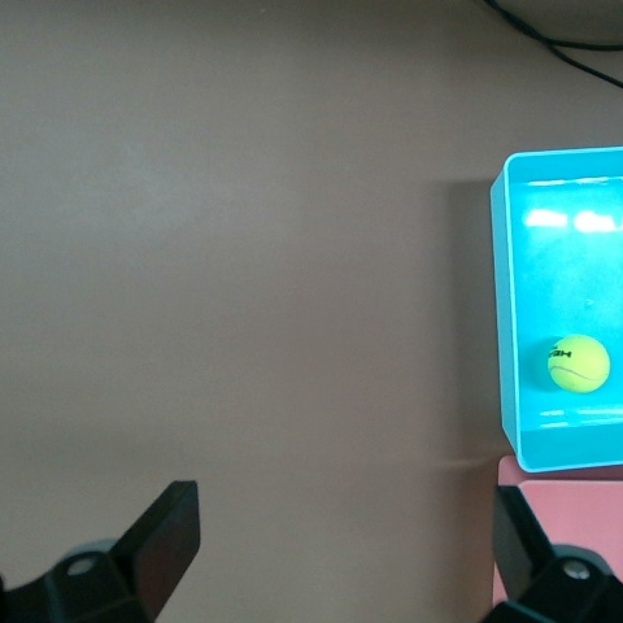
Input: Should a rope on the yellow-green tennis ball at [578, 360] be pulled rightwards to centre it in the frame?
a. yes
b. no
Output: b. no
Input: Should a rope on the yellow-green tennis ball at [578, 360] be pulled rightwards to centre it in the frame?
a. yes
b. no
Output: b. no
